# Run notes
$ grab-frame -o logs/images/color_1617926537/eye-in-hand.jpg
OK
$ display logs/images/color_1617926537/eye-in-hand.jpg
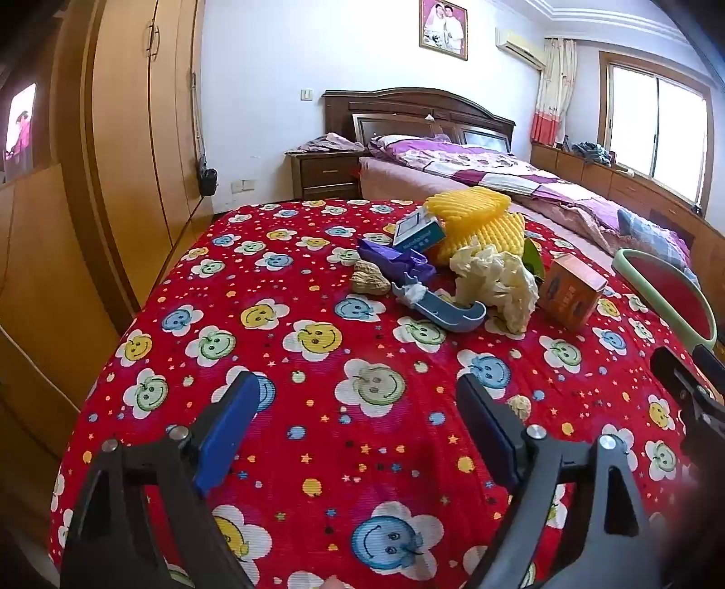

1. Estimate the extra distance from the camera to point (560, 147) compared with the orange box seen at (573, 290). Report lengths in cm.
~215.9 cm
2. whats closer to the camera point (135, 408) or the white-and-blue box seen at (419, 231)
Point (135, 408)
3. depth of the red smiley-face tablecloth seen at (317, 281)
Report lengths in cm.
~24.3 cm
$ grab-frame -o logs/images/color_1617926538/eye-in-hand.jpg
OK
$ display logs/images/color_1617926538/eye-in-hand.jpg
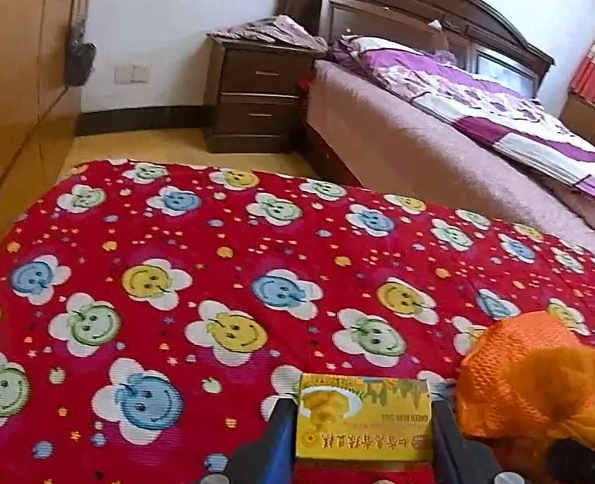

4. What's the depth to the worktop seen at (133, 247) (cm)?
~22.5 cm
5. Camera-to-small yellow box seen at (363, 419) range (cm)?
~10.2 cm
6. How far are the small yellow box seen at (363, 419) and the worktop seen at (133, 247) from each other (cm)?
~17.9 cm
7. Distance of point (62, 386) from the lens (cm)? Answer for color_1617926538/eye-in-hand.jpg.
~14.0 cm
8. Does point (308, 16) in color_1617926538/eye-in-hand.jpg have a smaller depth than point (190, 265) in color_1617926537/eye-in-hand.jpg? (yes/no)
No
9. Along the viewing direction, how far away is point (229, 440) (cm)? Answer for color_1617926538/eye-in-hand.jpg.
~13.7 cm
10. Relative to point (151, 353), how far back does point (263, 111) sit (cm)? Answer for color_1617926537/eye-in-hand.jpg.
~140.8 cm
